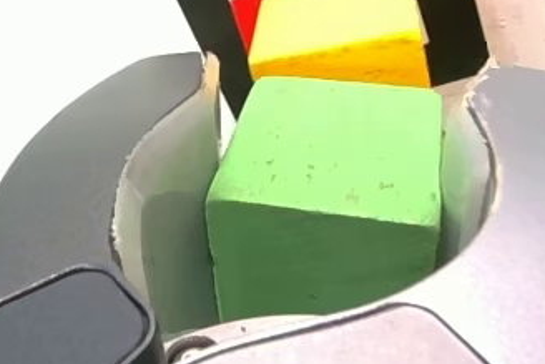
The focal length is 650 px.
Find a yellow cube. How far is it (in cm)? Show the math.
Position in the image: (348, 29)
Edge pixels: (256, 25), (419, 25)
Span in pixels = 419 - 256 = 163 px
True span ≈ 4.1 cm
Depth = focal length * true span / span in pixels = 650 * 4.1 / 163 = 16.3 cm
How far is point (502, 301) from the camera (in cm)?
6.1
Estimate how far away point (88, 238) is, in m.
0.077
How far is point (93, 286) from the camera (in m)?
0.072
